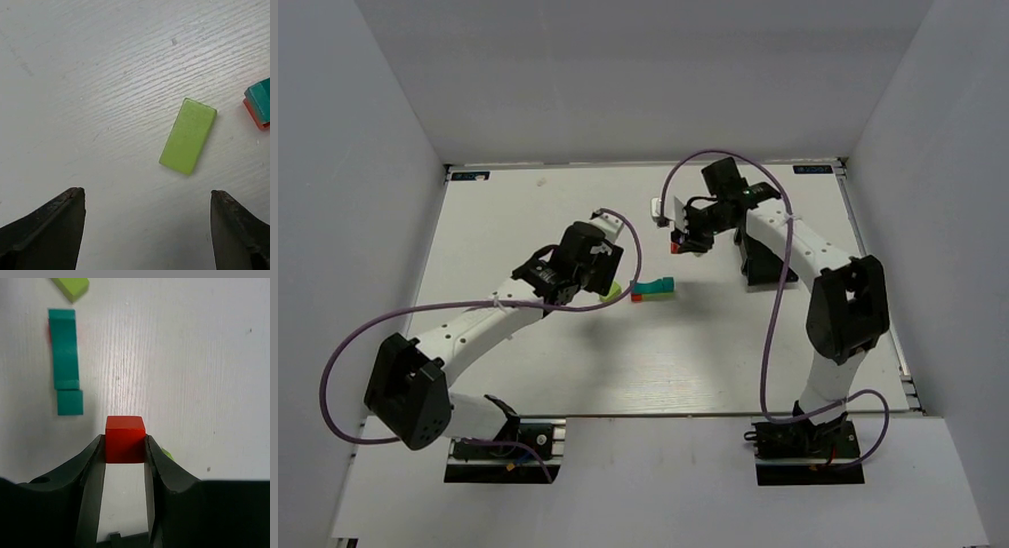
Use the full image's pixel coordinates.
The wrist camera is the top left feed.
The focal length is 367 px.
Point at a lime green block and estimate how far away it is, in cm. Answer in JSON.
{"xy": [188, 136], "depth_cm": 25.8}
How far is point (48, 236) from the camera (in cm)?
10.5
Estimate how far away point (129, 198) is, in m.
0.29
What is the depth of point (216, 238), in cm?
13.1
